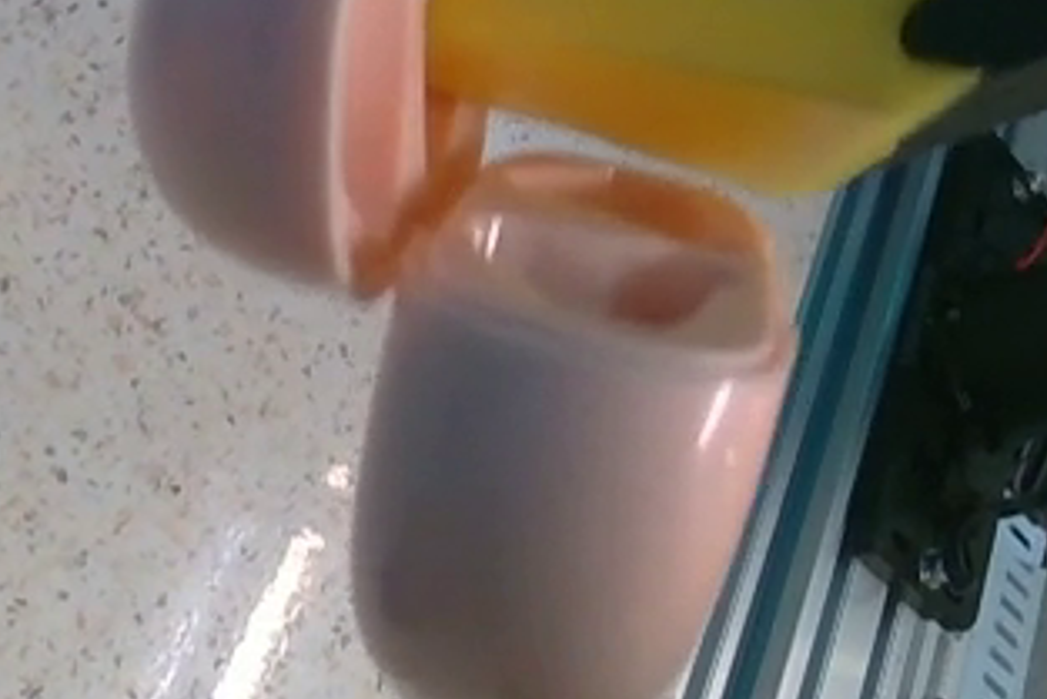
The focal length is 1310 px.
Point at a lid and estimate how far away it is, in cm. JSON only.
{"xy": [299, 142], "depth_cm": 6.8}
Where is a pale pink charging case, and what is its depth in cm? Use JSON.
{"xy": [590, 342], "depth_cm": 6.4}
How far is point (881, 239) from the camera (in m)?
0.475
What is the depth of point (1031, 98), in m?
0.078
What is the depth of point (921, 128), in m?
0.074
